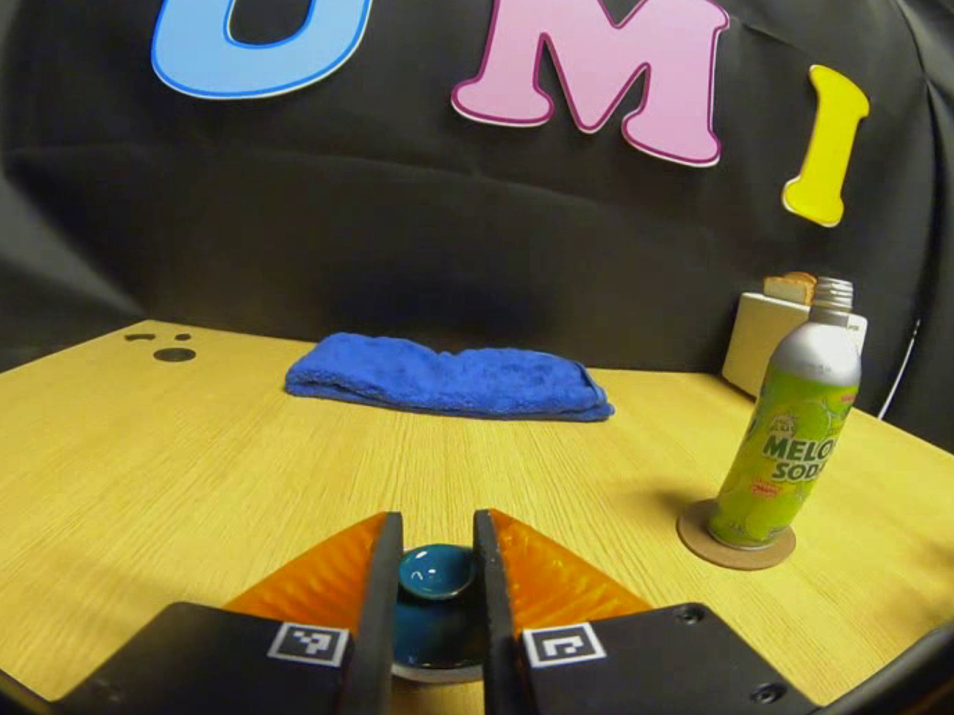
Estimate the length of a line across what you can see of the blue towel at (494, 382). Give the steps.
Actual size ~ 32.3 cm
Edges: (294, 364), (605, 393)
Size in the image = sqrt((605 - 294)**2 + (393 - 364)**2) = 312 px
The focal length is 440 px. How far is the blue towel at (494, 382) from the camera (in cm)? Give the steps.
Distance from the camera = focal length * actual size / size in the image = 440 * 32.3 / 312 = 45.6 cm
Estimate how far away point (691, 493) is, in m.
0.262
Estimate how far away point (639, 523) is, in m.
0.230
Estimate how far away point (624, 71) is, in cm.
42.6
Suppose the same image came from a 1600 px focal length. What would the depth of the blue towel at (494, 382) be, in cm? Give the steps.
Distance from the camera = focal length * actual size / size in the image = 1600 * 32.3 / 312 = 165.6 cm
